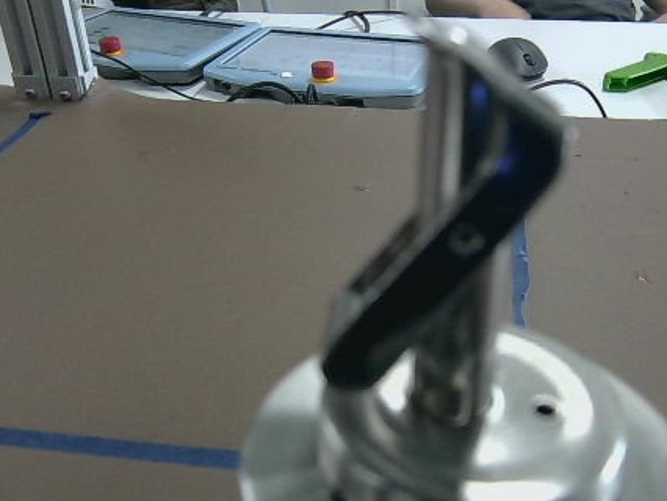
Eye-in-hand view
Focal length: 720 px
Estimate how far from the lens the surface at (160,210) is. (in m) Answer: 0.495 meters
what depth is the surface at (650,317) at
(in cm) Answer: 38.2 centimeters
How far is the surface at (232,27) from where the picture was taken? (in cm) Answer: 111.5 centimeters
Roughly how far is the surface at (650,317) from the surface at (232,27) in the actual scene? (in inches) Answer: 34.8 inches
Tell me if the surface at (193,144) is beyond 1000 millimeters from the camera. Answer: no
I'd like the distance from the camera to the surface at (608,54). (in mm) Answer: 1060 millimeters
